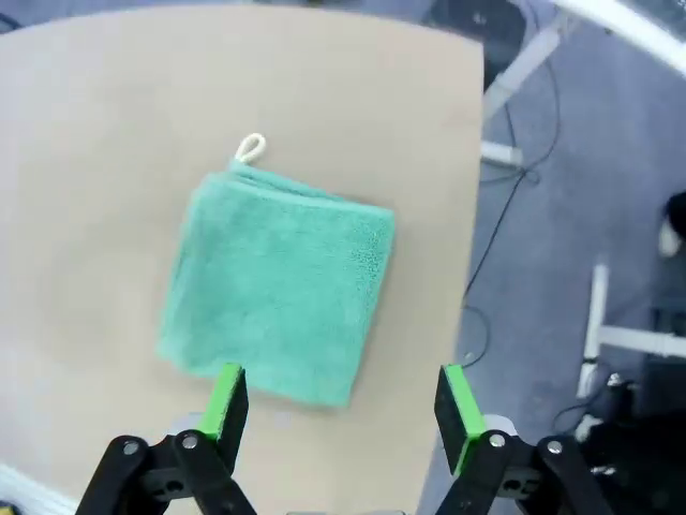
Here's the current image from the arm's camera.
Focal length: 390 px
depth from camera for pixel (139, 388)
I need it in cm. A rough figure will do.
Approximately 33 cm
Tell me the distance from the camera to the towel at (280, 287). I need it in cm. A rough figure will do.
Approximately 32 cm
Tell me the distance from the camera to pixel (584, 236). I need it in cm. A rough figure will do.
Approximately 128 cm
